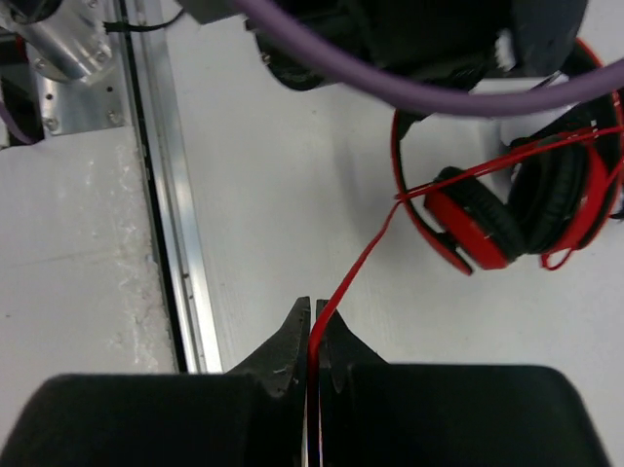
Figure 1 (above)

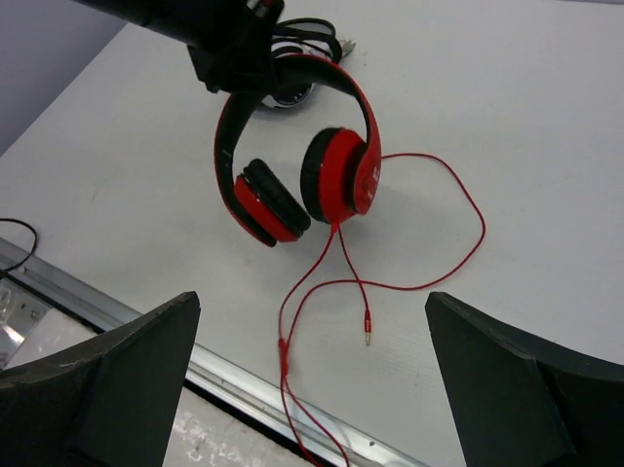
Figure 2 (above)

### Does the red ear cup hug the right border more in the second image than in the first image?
no

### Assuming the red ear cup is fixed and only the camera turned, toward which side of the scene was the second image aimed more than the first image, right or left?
right

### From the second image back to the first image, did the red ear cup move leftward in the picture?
no

